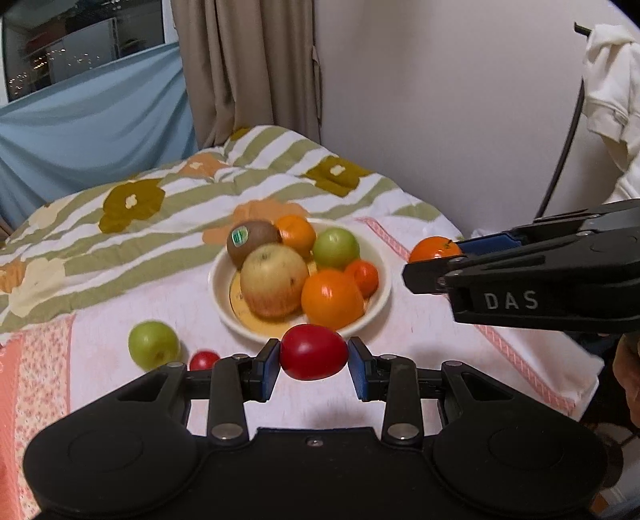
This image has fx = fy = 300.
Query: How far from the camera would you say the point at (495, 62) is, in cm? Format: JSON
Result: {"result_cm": 55.5}
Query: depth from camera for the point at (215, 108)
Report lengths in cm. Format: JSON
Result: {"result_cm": 108.3}
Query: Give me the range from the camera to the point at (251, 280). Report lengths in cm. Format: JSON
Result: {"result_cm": 28.1}
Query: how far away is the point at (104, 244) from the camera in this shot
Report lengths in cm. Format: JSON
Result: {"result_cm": 70.7}
